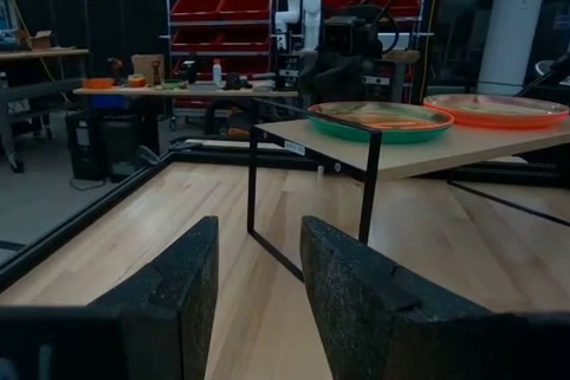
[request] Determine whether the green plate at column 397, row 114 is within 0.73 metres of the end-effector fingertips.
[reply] yes
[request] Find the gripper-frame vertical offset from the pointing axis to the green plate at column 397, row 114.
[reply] down: 0.042 metres
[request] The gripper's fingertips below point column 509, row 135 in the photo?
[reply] yes
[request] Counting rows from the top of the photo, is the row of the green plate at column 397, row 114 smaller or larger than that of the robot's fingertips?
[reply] smaller
